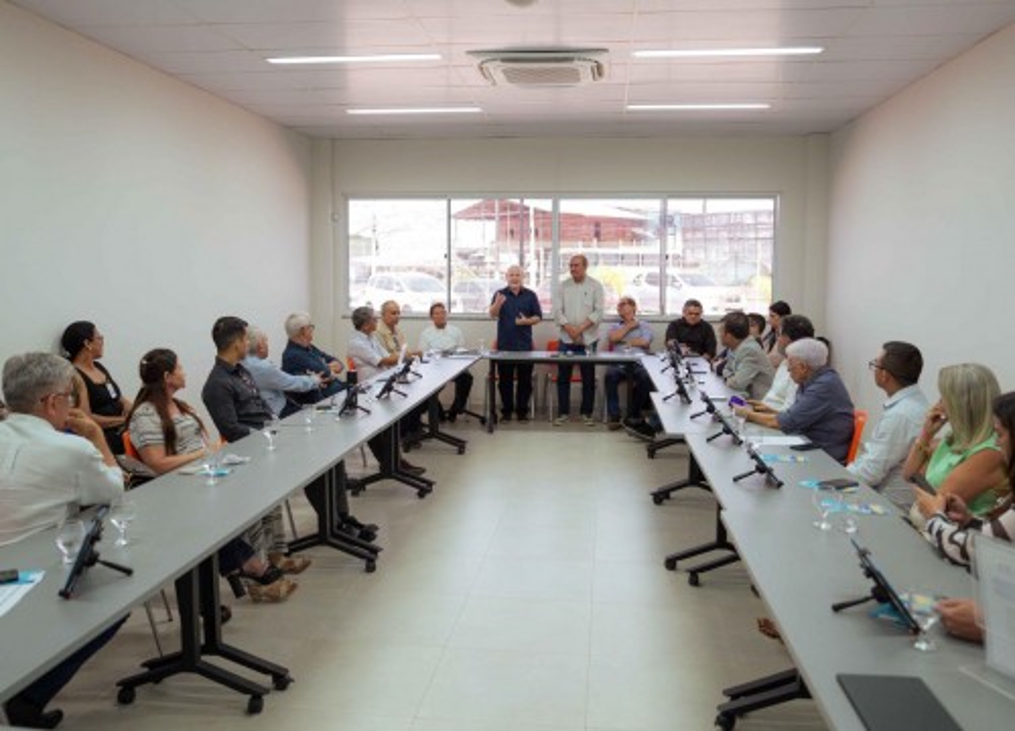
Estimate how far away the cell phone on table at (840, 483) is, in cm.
358.8
